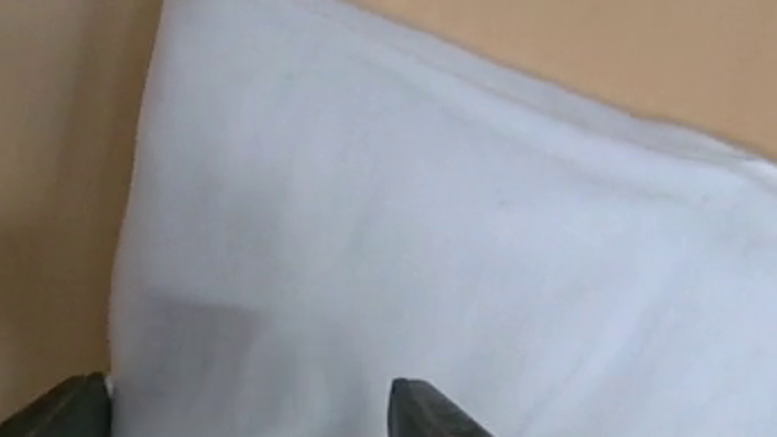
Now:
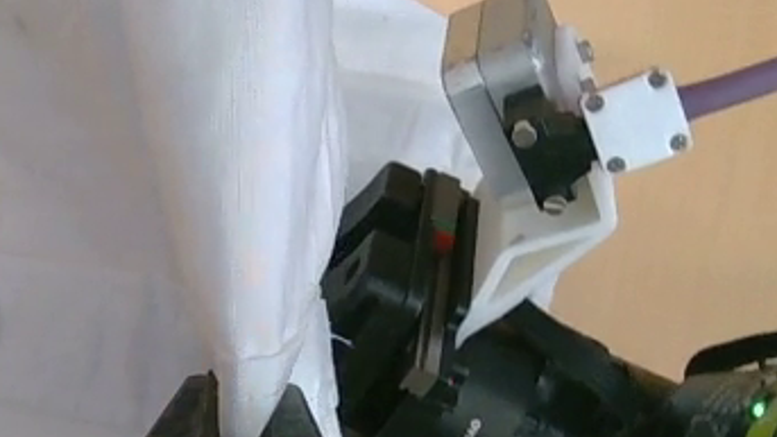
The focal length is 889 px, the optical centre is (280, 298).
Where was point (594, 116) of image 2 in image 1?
moved
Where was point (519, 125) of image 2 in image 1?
moved
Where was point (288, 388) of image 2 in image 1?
moved
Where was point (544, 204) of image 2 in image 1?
moved
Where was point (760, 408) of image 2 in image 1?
out of view
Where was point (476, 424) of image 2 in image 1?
out of view
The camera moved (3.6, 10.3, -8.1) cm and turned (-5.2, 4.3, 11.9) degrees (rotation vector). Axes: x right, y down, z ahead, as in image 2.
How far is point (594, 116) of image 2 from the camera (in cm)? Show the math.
Match in image 1: it moved, so can't triangulate
Depth by eye ≈ 18.9 cm
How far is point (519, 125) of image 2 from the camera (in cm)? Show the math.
Match in image 1: it moved, so can't triangulate
Depth by eye ≈ 19.4 cm
